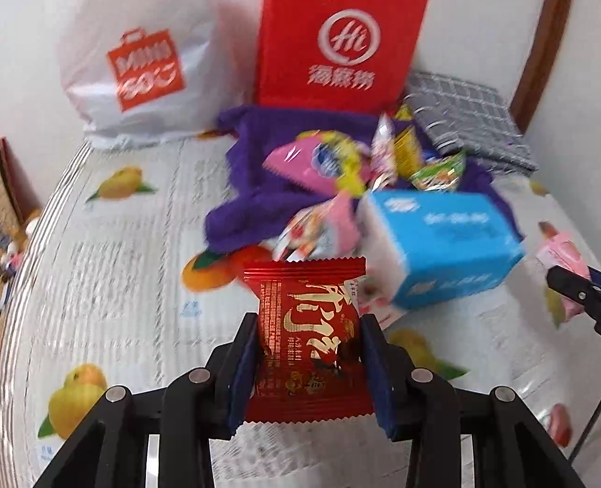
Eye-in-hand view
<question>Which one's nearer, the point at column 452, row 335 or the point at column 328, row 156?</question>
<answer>point at column 452, row 335</answer>
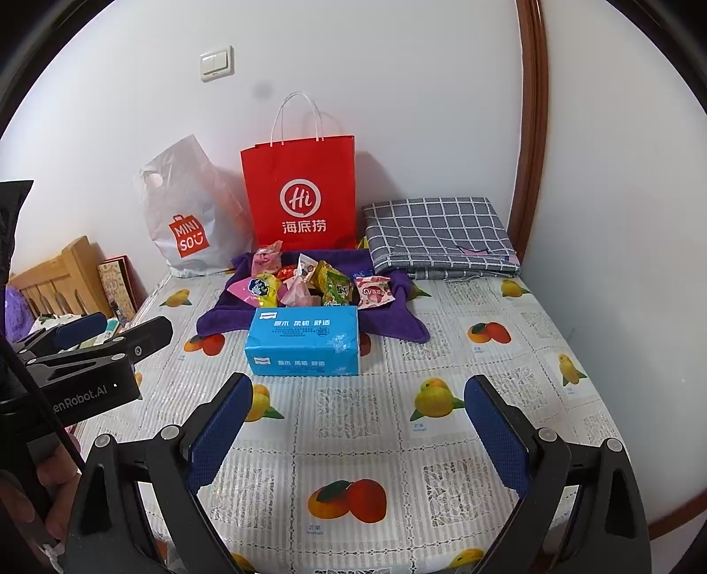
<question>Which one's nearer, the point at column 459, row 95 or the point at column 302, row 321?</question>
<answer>point at column 302, row 321</answer>
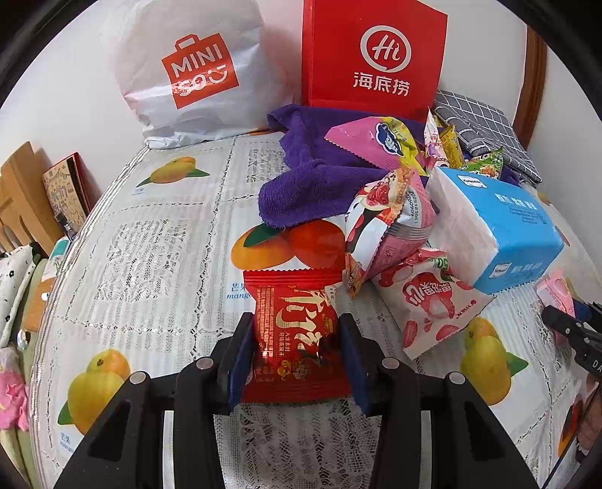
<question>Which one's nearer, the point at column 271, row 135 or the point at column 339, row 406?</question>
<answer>point at column 339, row 406</answer>
